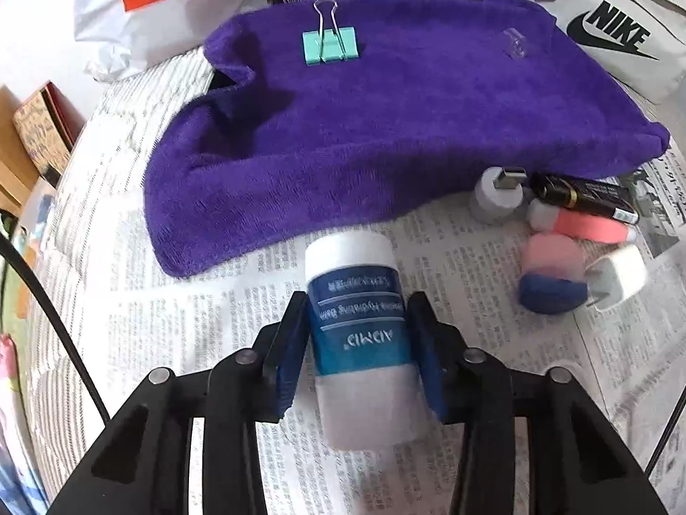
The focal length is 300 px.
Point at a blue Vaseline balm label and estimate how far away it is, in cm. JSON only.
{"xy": [358, 311], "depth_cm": 9.0}
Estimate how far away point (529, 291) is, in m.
0.114
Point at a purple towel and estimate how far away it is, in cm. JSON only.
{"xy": [312, 129], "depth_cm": 17.0}
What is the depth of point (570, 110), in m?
0.188
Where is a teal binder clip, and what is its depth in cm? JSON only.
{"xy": [336, 43], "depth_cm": 20.3}
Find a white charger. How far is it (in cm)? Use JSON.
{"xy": [608, 289], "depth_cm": 11.2}
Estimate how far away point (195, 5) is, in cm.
19.7
